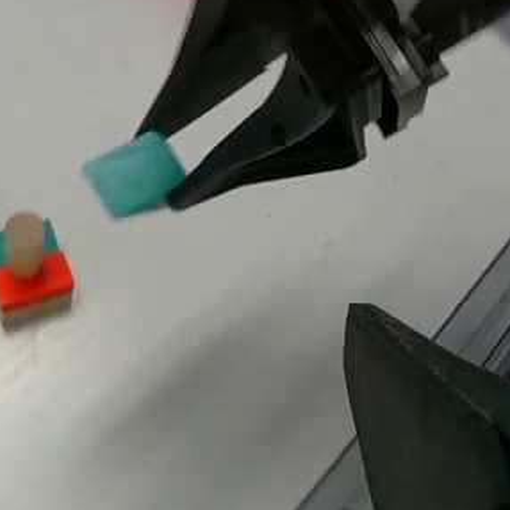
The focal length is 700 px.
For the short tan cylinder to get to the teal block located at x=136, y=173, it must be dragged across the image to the right.
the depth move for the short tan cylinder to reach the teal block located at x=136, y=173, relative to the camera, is closer
